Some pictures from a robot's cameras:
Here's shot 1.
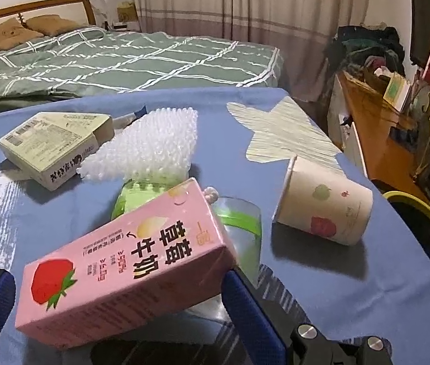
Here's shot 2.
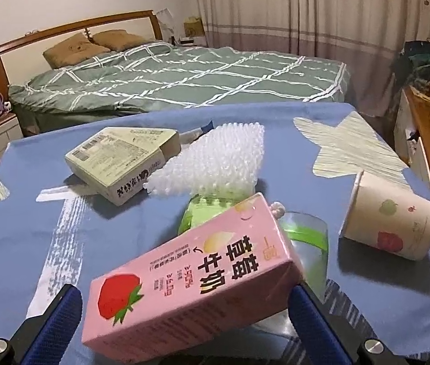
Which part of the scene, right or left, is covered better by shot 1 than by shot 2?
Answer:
Right
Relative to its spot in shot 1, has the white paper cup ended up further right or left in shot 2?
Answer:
Right
